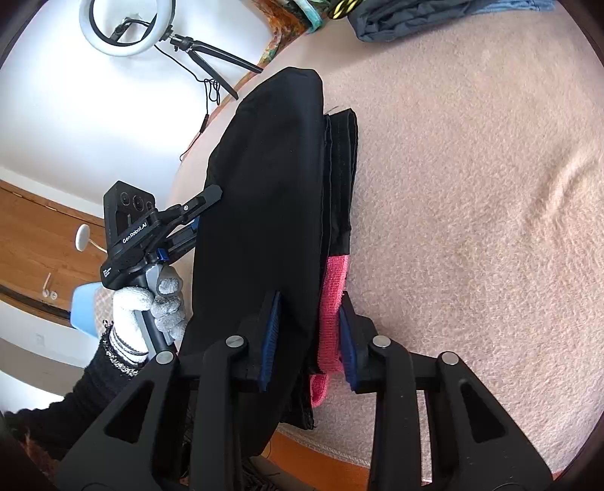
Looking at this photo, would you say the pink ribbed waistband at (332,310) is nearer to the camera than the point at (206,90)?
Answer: Yes.
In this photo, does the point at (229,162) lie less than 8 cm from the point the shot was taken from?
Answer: No.
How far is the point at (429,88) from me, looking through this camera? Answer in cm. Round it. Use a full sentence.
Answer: The camera is separated from the point at (429,88) by 11 cm.
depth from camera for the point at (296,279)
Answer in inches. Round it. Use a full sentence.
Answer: The point at (296,279) has a depth from the camera of 5 in.
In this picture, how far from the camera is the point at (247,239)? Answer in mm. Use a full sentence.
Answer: From the viewpoint of this photo, the point at (247,239) is 156 mm away.
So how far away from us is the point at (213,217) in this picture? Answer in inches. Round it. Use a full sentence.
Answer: In camera coordinates, the point at (213,217) has a depth of 8 in.
